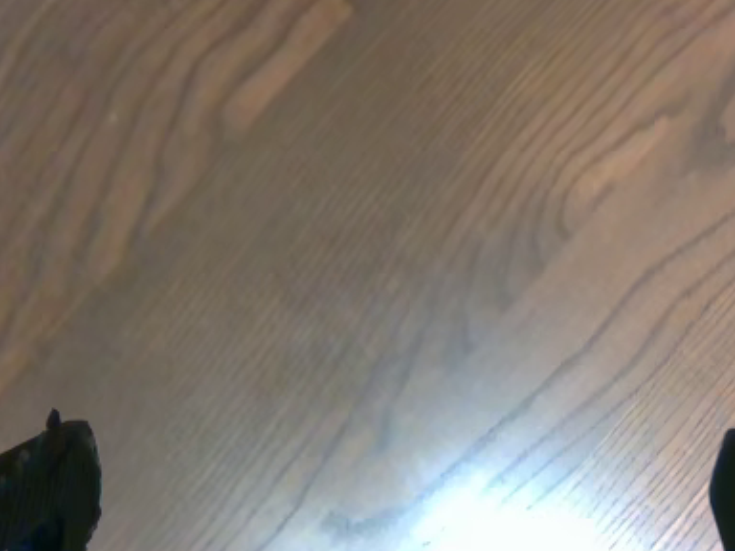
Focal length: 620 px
1. Camera distance of the point at column 159, row 351? (Unit: centimeters) Digits only.
34.9
2. Camera distance of the point at column 27, row 224? (Unit: centimeters) Digits only.
34.1
3. Camera distance of the point at column 515, row 165? (Unit: centimeters) Digits only.
35.6
